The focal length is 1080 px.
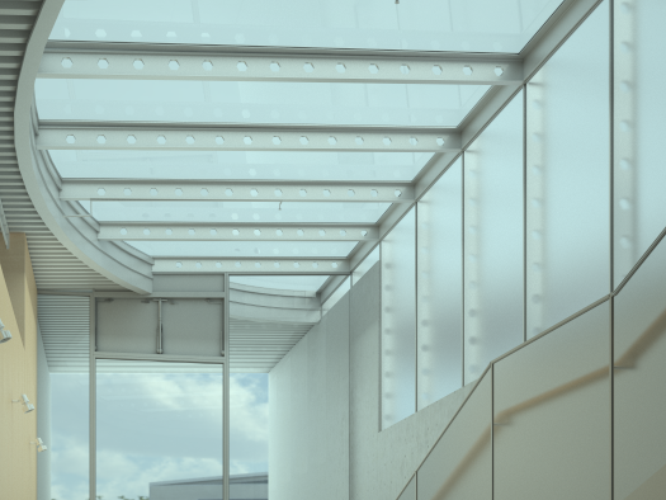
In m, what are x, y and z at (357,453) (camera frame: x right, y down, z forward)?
(0.37, 2.95, 16.07)

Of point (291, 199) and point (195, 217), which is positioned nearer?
point (291, 199)

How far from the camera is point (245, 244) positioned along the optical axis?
16389 millimetres

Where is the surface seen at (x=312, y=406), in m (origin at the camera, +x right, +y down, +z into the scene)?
(-0.30, 2.33, 16.66)

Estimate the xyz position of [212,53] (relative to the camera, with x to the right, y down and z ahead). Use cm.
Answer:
(-106, -162, 1038)

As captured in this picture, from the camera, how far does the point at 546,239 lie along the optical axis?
10091 millimetres

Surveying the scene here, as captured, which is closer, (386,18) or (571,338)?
(571,338)

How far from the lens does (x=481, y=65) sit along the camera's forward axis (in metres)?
11.0

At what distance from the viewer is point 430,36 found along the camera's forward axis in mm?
10467

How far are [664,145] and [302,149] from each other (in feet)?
15.7

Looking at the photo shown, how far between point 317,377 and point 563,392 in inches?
447

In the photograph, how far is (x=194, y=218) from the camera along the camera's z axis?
15.1 meters

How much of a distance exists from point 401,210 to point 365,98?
130 inches

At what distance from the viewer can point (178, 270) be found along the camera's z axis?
55.1 ft

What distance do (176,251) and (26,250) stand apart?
3291 mm

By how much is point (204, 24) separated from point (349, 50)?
1.38 m

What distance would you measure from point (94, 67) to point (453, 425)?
15.9ft

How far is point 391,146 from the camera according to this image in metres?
12.4

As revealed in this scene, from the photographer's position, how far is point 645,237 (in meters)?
8.31

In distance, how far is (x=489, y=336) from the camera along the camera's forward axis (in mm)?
11231

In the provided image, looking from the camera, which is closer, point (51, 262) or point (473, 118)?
point (473, 118)

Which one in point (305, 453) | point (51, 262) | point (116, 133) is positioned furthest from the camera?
point (305, 453)

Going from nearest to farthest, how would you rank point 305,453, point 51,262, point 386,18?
point 386,18, point 51,262, point 305,453
